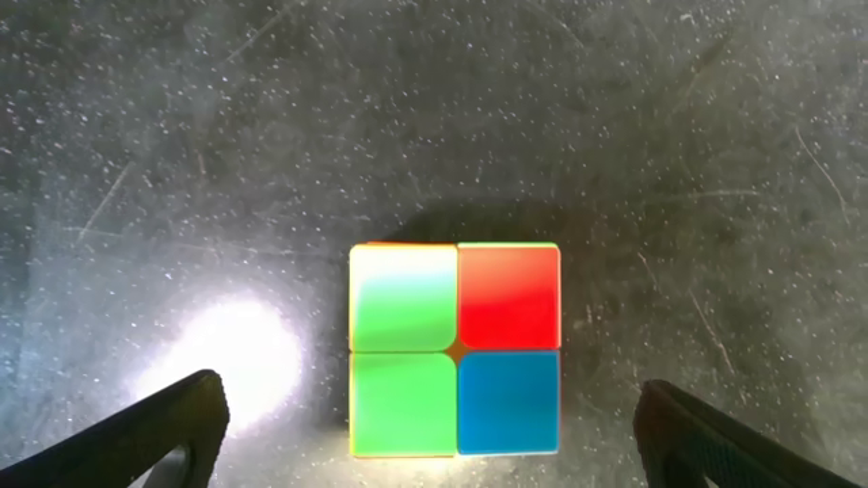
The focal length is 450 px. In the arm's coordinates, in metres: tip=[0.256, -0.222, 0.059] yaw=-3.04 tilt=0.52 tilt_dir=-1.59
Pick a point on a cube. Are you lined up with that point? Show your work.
Cube: pixel (455, 349)
Spot straight below the gripper: (432, 381)
Error right in the picture ≈ 0.005 m
Error up in the picture ≈ 0.008 m
Picture right, in the arm's axes = (cos(yaw), sin(yaw)) = (cos(-3.04), sin(-3.04)) = (-0.995, -0.101)
Picture up, in the arm's axes = (-sin(yaw), cos(yaw)) = (0.101, -0.995)
Move = error right × picture right + error up × picture up = 0.005 × (-0.995, -0.101) + 0.008 × (0.101, -0.995) = (-0.004, -0.008) m
New position = tip + move = (0.256, -0.222) + (-0.004, -0.008) = (0.252, -0.230) m
Distance to move = √((-0.004)² + (-0.008)²) = 0.009 m
Lined up (within 0.02 m)? 0.009 < 0.02, so yes
